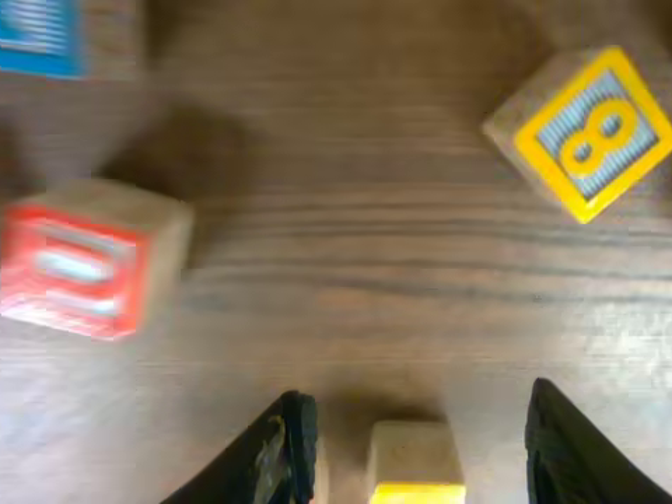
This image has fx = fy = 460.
**How far should the end effector advance along its axis to be level with the cube at <580, 130>?**
Roughly 3.6 centimetres.

**If the gripper moves 1 centimetre in the direction it points, is it still short of the block at <98, 233>, or not? (yes/no)**
Yes

**how far left right up down to get on the block at <98, 233>**
7.2 centimetres left and 2.9 centimetres up should do it.

**How much do the fingers need to go left or right to get in line with the cube at <580, 130>?**
That's 4.1 centimetres right.

**To aim at the cube at <580, 130>, must I shift up or down in what my camera sees?**
Up, in the image.

